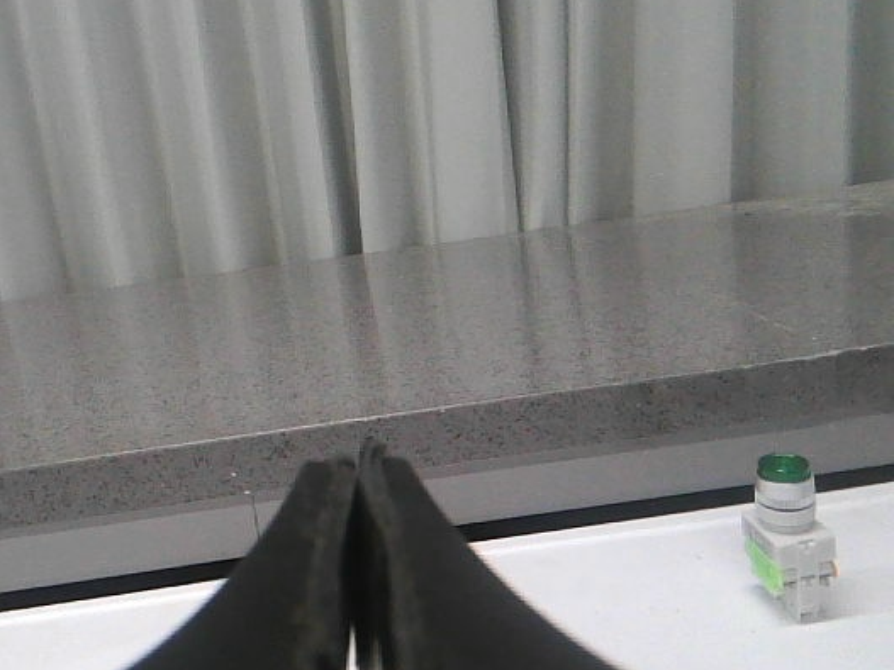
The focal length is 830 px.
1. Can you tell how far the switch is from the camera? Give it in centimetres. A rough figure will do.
~42 centimetres
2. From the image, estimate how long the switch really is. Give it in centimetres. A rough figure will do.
~9 centimetres
